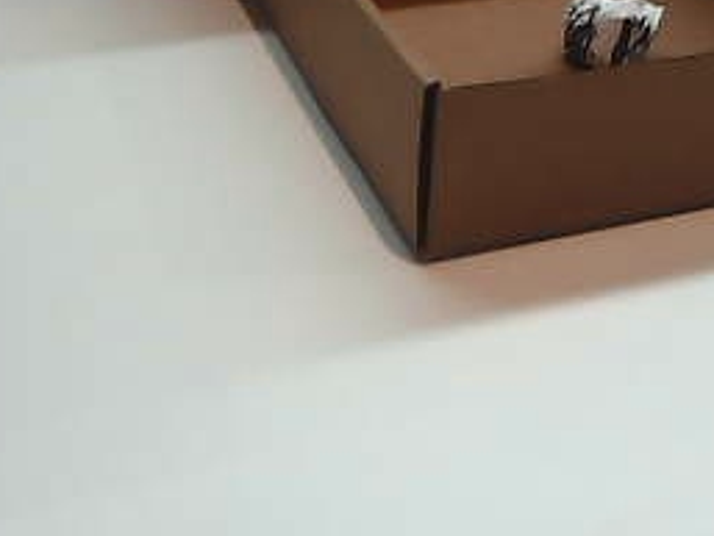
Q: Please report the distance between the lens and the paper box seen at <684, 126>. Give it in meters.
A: 0.396 m, roughly.
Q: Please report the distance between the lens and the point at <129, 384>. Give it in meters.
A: 0.352 m, roughly.
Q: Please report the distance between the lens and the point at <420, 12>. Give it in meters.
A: 0.529 m, roughly.
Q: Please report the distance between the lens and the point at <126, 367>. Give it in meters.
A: 0.357 m, roughly.
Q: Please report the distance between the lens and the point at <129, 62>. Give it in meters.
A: 0.490 m, roughly.
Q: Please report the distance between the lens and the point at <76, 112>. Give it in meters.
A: 0.461 m, roughly.
